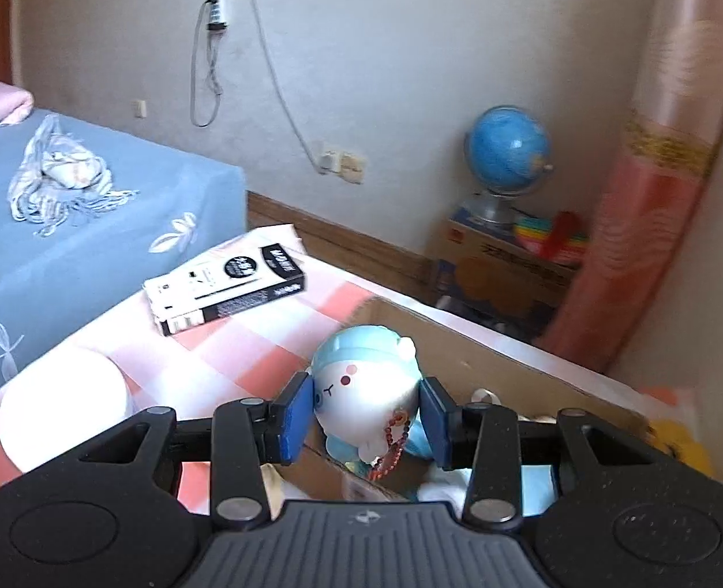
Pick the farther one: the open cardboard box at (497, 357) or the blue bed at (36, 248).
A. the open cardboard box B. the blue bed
B
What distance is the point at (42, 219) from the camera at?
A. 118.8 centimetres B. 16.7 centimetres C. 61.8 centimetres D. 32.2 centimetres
C
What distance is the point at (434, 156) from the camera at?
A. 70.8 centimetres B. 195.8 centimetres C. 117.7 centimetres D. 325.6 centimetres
C
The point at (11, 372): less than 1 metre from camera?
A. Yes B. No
A
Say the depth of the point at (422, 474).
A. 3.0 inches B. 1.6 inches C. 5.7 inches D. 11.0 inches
D
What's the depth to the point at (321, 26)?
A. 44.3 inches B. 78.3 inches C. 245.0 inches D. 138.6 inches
A
